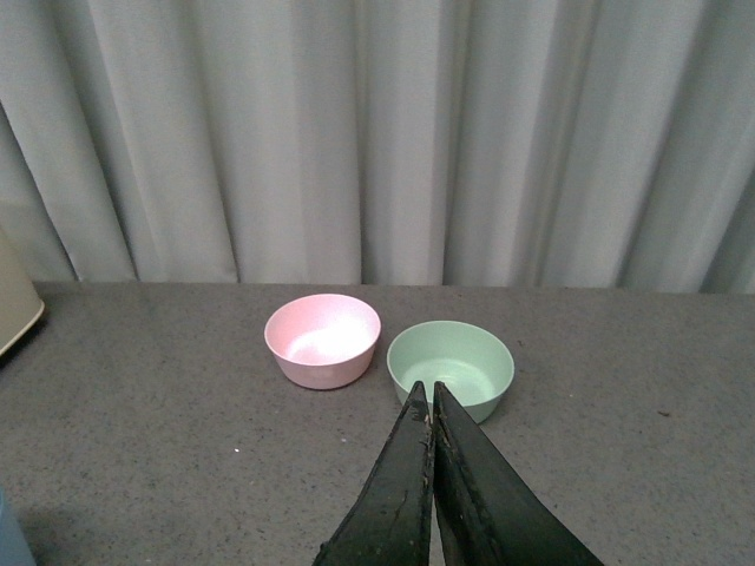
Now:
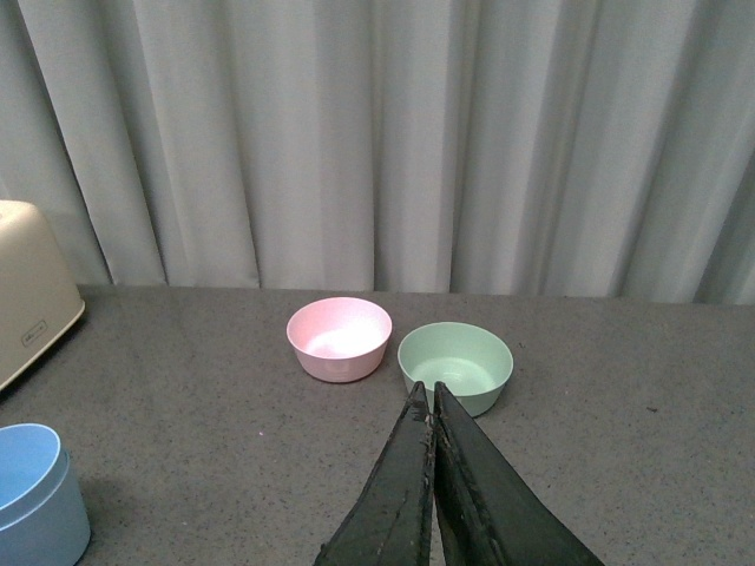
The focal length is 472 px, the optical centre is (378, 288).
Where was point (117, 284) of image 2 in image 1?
[82, 280]
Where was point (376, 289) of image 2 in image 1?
[364, 282]
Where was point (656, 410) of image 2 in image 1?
[668, 415]
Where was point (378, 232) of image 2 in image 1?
[364, 221]
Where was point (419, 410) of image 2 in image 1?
on the gripper
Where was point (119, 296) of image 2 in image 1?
[84, 294]
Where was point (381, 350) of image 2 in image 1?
[369, 353]
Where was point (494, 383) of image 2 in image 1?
[494, 389]
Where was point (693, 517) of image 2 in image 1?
[716, 539]
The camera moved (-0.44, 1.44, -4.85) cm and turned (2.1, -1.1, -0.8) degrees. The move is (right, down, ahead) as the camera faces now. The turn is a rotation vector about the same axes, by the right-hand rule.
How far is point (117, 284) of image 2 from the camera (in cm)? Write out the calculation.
In image 1: (82, 280)
Lens distortion: small
With the camera's turn undone = (82, 280) rotated by (-2.1, 1.1, 0.8) degrees = (95, 293)
Disparity in x = 95 - 117 = -22 px
Pixels from centre = 95 - 378 = -283 px
Depth = (focal length × move right - pixels from centre × move ahead) / disparity = (472 × (-0.44) - (-283) × (-4.85)) / (-22) = (-207.68 - 1372.55) / (-22) = -1580.23 / (-22) = 71.8 cm
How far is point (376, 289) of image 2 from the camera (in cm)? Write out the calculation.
In image 1: (364, 282)
Lens distortion: small
With the camera's turn undone = (364, 282) rotated by (-2.1, 1.1, 0.8) degrees = (373, 299)
Disparity in y = 299 - 289 = 10 px
Pixels from centre = 299 - 288 = 11 px
Depth = (focal length × move down - pixels from centre × move ahead) / disparity = (472 × 1.44 - 11 × (-4.85)) / 10 = (679.68 - (-53.35)) / 10 = 733.03 / 10 = 73.3 cm
